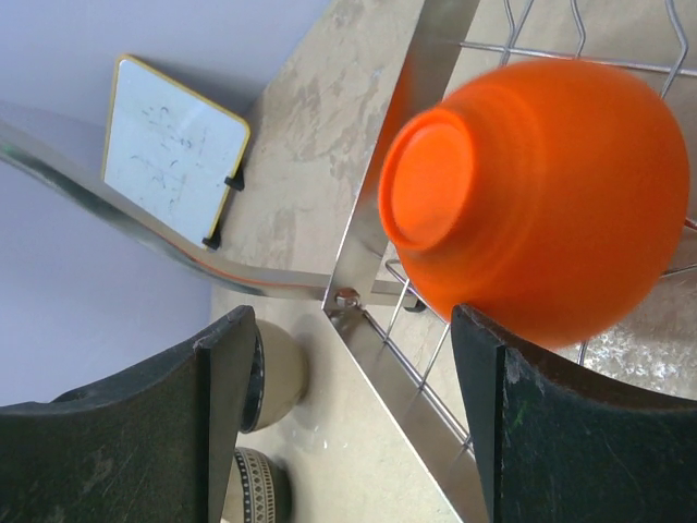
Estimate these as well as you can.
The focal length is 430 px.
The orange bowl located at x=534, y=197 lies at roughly 11.5 cm from the camera.
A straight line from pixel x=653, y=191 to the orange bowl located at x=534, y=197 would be 3.1 cm long.
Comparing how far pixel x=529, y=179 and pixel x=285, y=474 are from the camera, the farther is pixel x=285, y=474.
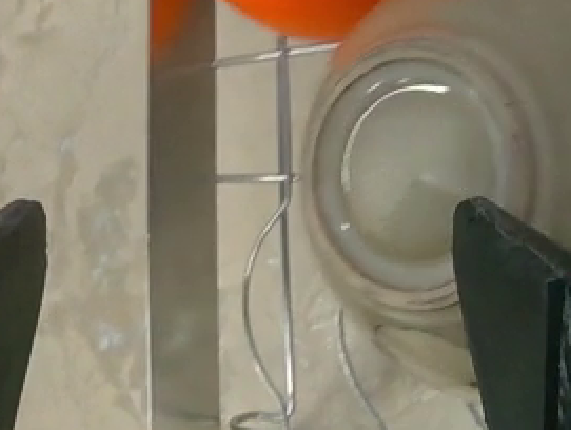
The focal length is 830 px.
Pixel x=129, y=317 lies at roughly 39.9 cm from the camera.
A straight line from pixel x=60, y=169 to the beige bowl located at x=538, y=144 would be 33.3 cm long.
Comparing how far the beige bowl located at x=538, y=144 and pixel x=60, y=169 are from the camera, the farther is pixel x=60, y=169.
